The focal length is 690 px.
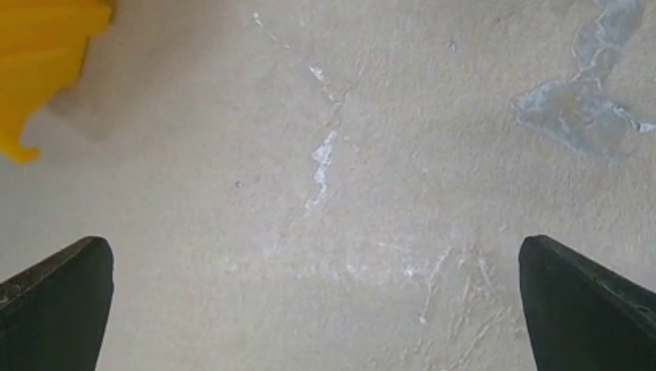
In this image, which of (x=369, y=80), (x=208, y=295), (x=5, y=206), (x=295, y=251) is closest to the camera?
(x=369, y=80)

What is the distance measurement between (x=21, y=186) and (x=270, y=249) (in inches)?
4.87

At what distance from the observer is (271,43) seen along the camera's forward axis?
0.748ft

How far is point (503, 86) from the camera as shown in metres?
0.201

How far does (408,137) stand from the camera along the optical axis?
0.715ft

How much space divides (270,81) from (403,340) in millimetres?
100

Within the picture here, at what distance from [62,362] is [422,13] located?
0.139 metres

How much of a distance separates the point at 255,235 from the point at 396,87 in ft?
0.257

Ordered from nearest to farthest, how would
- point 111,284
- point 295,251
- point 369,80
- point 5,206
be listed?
point 111,284 → point 369,80 → point 295,251 → point 5,206

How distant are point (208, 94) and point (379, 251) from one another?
82 millimetres

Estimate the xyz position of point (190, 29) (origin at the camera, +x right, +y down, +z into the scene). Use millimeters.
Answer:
(-48, -55, 240)

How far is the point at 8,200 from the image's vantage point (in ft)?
0.997

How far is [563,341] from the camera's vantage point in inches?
4.94

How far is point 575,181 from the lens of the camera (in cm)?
20.0

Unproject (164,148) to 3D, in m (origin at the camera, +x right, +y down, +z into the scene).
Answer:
(-0.062, -0.014, 0.259)

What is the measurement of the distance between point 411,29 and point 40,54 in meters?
0.123

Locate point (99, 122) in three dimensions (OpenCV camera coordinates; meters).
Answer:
(-0.090, -0.025, 0.269)

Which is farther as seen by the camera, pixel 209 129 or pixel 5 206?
pixel 5 206

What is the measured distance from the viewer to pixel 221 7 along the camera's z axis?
0.760 ft

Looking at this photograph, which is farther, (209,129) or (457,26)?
(209,129)

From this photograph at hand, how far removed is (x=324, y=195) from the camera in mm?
237

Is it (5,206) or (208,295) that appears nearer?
(208,295)

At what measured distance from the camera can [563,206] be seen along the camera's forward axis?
204mm
